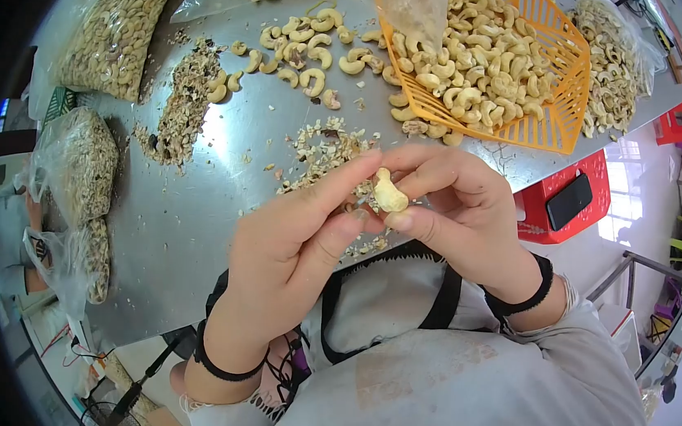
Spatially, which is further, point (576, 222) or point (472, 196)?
point (576, 222)

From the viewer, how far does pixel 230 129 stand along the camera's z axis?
249 mm

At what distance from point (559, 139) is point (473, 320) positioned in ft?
0.778

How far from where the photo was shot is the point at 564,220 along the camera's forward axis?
1.299ft

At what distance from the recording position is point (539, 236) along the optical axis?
453 mm

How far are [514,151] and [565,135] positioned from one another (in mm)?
64

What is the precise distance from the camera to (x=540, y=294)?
0.158 metres

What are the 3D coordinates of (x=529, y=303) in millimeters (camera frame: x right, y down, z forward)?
(163, 79, 164)

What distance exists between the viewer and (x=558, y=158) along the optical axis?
209 millimetres

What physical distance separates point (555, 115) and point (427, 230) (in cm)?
21.6

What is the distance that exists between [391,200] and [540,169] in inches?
8.71

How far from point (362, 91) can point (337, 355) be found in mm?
306

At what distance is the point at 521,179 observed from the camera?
219 millimetres

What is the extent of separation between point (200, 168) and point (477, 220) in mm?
279

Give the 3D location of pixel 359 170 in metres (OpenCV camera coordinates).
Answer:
(0.008, -0.021, 0.119)

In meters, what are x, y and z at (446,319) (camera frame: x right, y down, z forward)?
(0.118, 0.122, 0.249)

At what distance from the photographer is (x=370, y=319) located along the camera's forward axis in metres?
0.272

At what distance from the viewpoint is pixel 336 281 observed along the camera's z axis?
0.357m

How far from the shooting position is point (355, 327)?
0.274 meters
